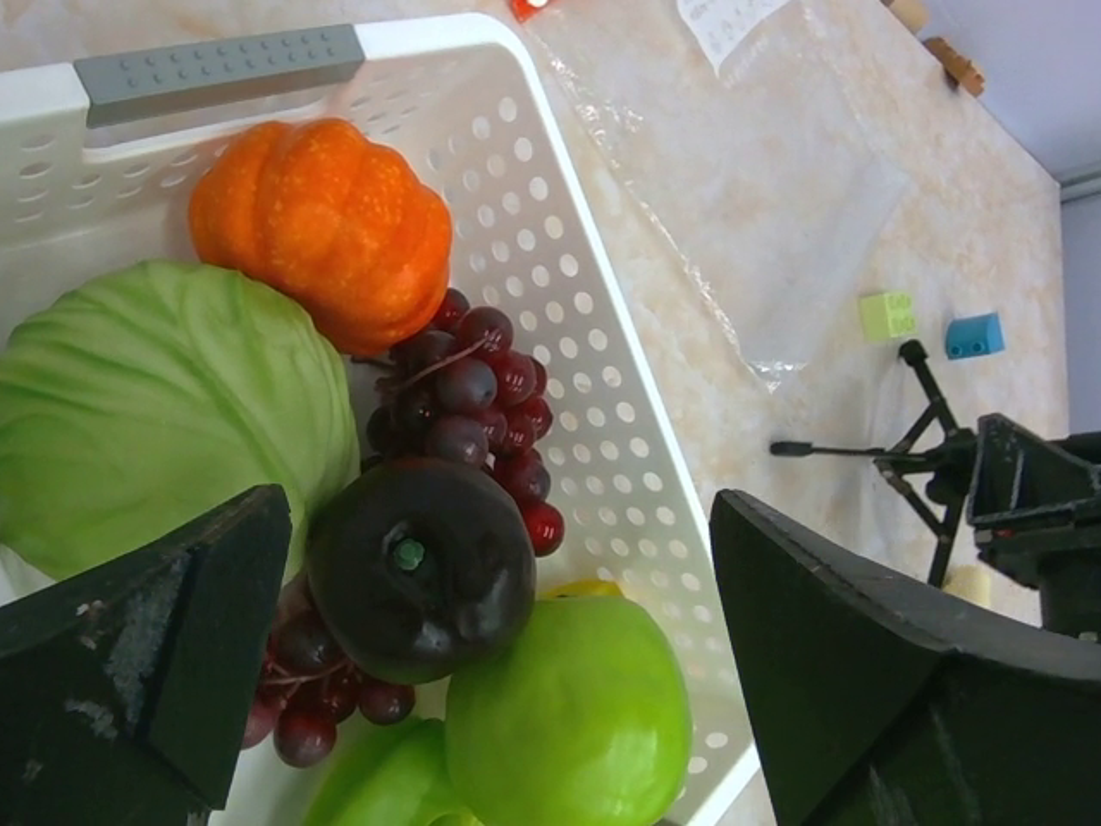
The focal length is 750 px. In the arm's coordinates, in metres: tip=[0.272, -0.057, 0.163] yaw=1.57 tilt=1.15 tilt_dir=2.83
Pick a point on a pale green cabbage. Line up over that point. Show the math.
Pale green cabbage: at (164, 391)
Where the gripper would land: (378, 518)
Error right in the picture ≈ -0.051 m
Error up in the picture ≈ 0.029 m
Picture right, in the arm's axes = (cos(yaw), sin(yaw)) = (cos(1.57), sin(1.57)) = (0.001, 1.000)
Picture up, in the arm's axes = (-sin(yaw), cos(yaw)) = (-1.000, 0.001)
Move = error right × picture right + error up × picture up = -0.051 × (0.001, 1.000) + 0.029 × (-1.000, 0.001) = (-0.029, -0.051) m
New position = tip + move = (0.272, -0.057) + (-0.029, -0.051) = (0.243, -0.108) m
Length of the move = √((-0.029)² + (-0.051)²) = 0.059 m
Already lined up (within 0.02 m)? 0.059 ≥ 0.02, so no
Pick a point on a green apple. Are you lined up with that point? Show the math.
Green apple: at (570, 723)
Where the gripper would land: (378, 518)
Error right in the picture ≈ 0.057 m
Error up in the picture ≈ -0.055 m
Picture right, in the arm's axes = (cos(yaw), sin(yaw)) = (cos(1.57), sin(1.57)) = (0.001, 1.000)
Picture up, in the arm's axes = (-sin(yaw), cos(yaw)) = (-1.000, 0.001)
Move = error right × picture right + error up × picture up = 0.057 × (0.001, 1.000) + (-0.055) × (-1.000, 0.001) = (0.055, 0.057) m
New position = tip + move = (0.272, -0.057) + (0.055, 0.057) = (0.327, 0.000) m
Length of the move = √(0.055² + 0.057²) = 0.079 m
Lined up (within 0.02 m)? 0.079 ≥ 0.02, so no
